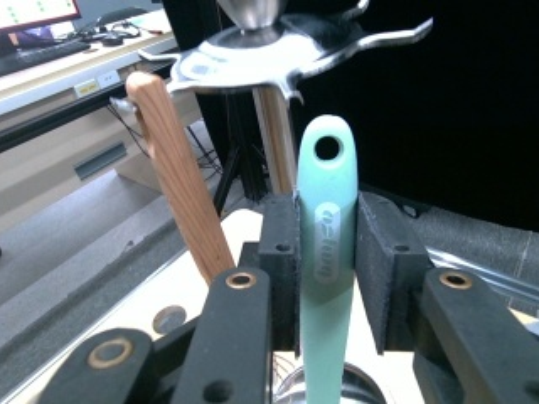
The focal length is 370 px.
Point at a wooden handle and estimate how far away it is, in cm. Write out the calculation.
Pixel: (181, 180)
Endpoints: (161, 181), (197, 167)
Apparent span = √((197 - 161)² + (181 - 167)²) = 39 px
Real span ≈ 1.6 cm
Depth = focal length · real span / apparent span = 370 · 1.6 / 39 = 15.2 cm
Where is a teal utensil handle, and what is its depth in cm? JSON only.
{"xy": [336, 206], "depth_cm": 10.5}
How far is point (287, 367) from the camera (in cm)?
44.4
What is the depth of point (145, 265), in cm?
144.5
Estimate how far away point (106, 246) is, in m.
1.557
